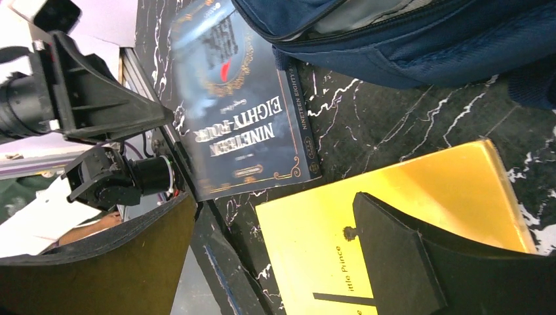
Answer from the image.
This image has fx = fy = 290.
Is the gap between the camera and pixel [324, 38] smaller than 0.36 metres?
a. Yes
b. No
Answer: a.
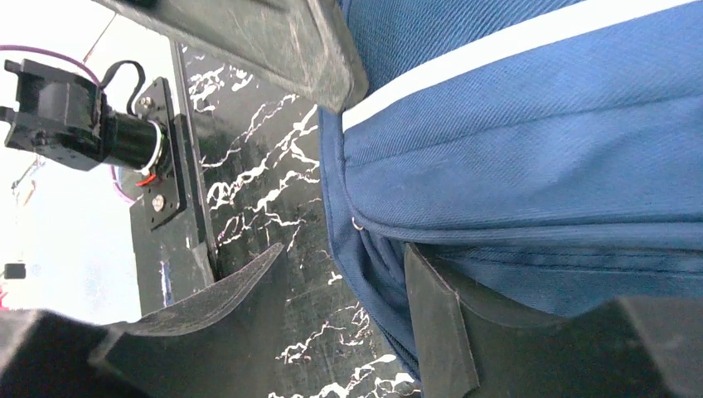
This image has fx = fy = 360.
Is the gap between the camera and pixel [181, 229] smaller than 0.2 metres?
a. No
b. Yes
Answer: a.
